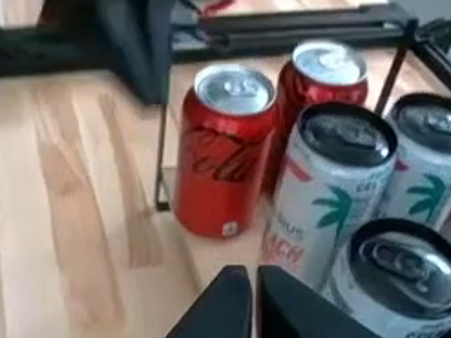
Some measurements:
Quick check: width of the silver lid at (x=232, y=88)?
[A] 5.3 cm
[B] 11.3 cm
[A] 5.3 cm
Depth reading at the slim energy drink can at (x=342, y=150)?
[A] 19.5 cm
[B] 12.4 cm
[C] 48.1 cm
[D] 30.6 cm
[D] 30.6 cm
